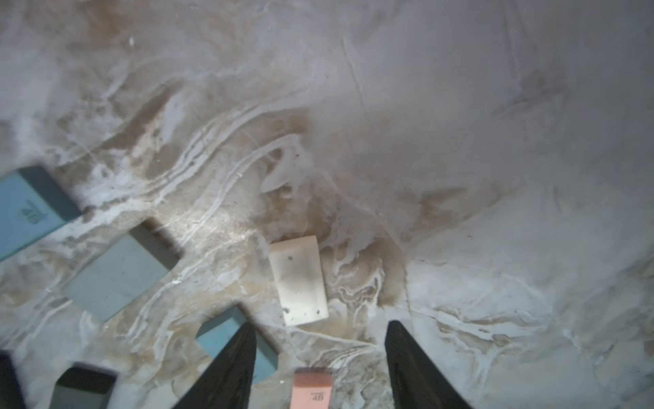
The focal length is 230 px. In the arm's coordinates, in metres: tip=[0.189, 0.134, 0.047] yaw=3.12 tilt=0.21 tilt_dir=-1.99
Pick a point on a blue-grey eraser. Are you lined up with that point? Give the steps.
Blue-grey eraser: at (216, 331)
Going straight down, the gripper lands at: (319, 291)
Offset right in the picture: about -0.055 m
Offset up in the picture: about -0.020 m
Picture right, in the arm's axes = (cos(yaw), sin(yaw)) = (cos(3.12), sin(3.12)) = (-1.000, 0.022)
Picture up, in the arm's axes = (-sin(yaw), cos(yaw)) = (-0.022, -1.000)
Move = offset right * picture right + offset up * picture up = -0.055 * (-1.000, 0.022) + (-0.020) * (-0.022, -1.000) = (0.055, 0.019) m
Target = tip + move = (0.189, 0.134) + (0.055, 0.019) = (0.244, 0.153) m
Distance to move = sqrt(0.055^2 + 0.019^2) = 0.058 m
Lined up (within 0.02 m)? 0.058 >= 0.02, so no
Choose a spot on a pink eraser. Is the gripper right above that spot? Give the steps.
Pink eraser: at (312, 384)
Going straight down, the gripper lands at: (319, 291)
Offset right in the picture: about -0.005 m
Offset up in the picture: about -0.066 m
Picture right, in the arm's axes = (cos(yaw), sin(yaw)) = (cos(3.12), sin(3.12)) = (-1.000, 0.022)
Picture up, in the arm's axes = (-sin(yaw), cos(yaw)) = (-0.022, -1.000)
Move = offset right * picture right + offset up * picture up = -0.005 * (-1.000, 0.022) + (-0.066) * (-0.022, -1.000) = (0.006, 0.066) m
Target = tip + move = (0.189, 0.134) + (0.006, 0.066) = (0.195, 0.200) m
Distance to move = sqrt(0.006^2 + 0.066^2) = 0.066 m
Lined up (within 0.02 m)? 0.066 >= 0.02, so no
